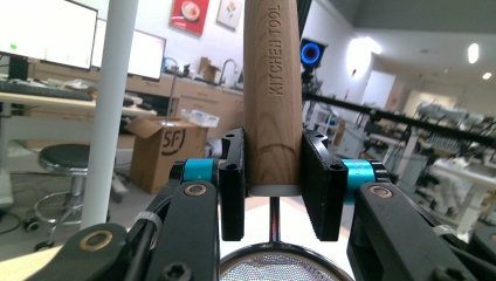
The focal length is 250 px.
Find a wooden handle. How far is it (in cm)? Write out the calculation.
Position in the image: (273, 81)
Endpoints: (245, 98), (301, 97)
Size in the image = √((301 − 245)² + (98 − 97)²) = 56 px
Real size ≈ 2.1 cm
Distance from the camera = focal length × real size ÷ size in the image = 250 × 2.1 ÷ 56 = 9.4 cm
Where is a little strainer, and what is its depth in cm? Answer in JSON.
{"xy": [273, 260], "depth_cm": 8.7}
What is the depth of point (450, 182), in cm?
312.5
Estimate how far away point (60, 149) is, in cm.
126.3
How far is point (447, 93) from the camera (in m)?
5.188
